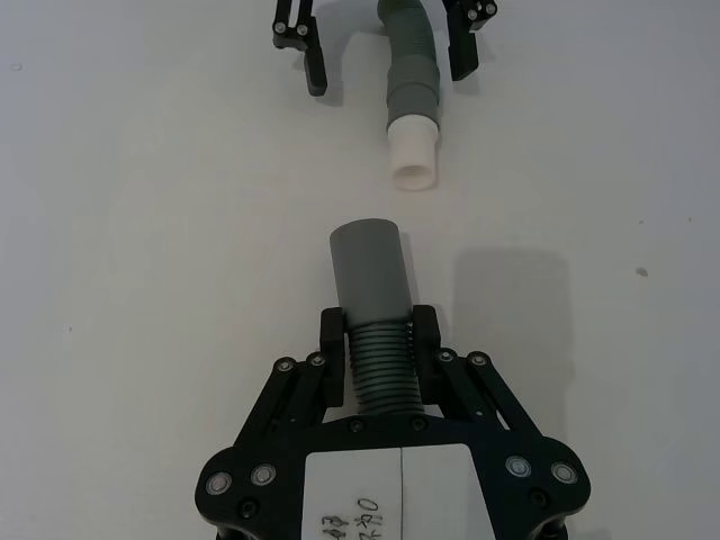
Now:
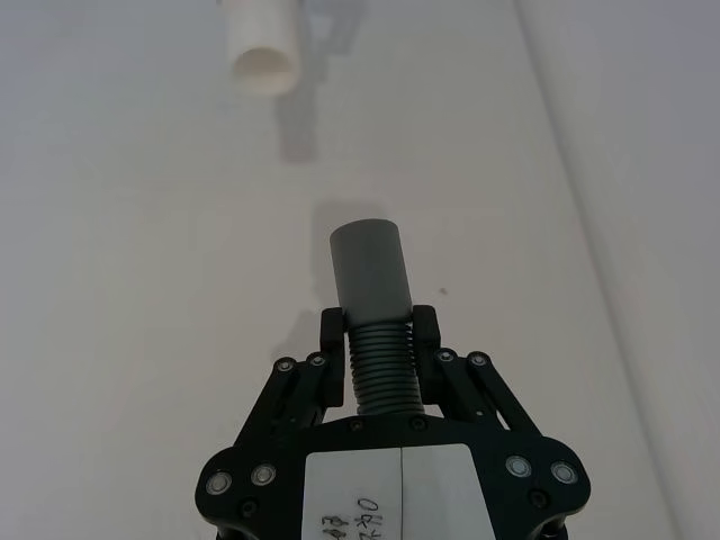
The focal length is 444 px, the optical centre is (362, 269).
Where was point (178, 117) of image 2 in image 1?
[275, 108]
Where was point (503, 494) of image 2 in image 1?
on the gripper
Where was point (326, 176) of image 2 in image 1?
[444, 138]
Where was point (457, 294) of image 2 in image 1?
[650, 257]
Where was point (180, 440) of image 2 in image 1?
hidden
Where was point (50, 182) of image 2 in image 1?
[155, 189]
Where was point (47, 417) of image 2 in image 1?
[147, 433]
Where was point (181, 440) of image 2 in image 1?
hidden
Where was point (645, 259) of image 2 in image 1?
out of view
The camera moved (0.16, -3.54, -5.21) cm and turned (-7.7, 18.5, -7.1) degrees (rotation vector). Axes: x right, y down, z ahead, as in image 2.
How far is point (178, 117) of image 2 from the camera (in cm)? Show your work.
Same point in image 1: (275, 108)
Lens distortion: small
Without the rotation = (275, 108) rotated by (7.7, -18.5, 7.1) degrees = (128, -11)
Parallax in y = -11 - 117 = -128 px
Pixels from centre = -11 - 269 = -280 px
Depth = (focal length * move down - pixels from centre * move ahead) / parallax = (444 * (-3.54) - (-280) * (-5.21)) / (-128) = (-1571.76 - 1458.8) / (-128) = -3030.56 / (-128) = 23.7 cm
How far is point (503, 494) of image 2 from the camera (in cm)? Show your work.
Same point in image 1: it moves with the camera, so can't triangulate
Depth by eye: about 9.7 cm
